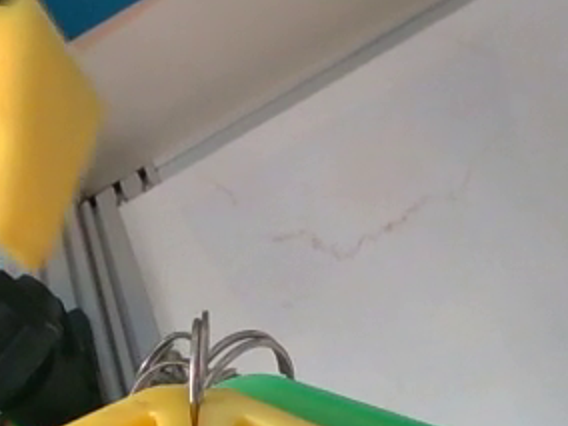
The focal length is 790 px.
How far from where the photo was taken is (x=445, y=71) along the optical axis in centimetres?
70.5

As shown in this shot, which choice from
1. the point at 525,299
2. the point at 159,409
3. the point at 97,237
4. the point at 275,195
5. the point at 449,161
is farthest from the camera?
the point at 97,237

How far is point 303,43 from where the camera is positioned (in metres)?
0.843

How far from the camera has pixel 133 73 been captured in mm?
786

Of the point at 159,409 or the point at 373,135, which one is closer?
the point at 159,409

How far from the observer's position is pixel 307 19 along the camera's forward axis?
0.828 meters

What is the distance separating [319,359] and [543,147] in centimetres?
22.9

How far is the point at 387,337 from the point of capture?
1.767ft

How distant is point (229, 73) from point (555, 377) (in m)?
0.477

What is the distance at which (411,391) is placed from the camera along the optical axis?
505 mm

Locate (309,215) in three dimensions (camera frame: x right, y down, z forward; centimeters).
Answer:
(1.9, 0.1, 64.4)

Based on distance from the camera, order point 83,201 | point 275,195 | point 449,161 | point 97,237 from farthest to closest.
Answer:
point 83,201 > point 97,237 > point 275,195 > point 449,161

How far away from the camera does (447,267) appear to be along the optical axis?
559 millimetres

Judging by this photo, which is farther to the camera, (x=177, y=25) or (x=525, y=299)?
(x=177, y=25)

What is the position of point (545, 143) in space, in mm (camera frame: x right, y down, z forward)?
(191, -53, 604)

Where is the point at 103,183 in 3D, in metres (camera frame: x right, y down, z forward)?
(-0.194, -0.032, 0.825)

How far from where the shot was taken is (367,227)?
0.611m

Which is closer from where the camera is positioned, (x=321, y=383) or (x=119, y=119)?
(x=321, y=383)

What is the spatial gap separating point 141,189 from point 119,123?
0.281ft

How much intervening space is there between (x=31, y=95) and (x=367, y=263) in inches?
19.38

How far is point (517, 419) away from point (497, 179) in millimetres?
191

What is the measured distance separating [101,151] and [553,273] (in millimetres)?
484

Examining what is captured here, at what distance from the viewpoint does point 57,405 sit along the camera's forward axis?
53.7 centimetres
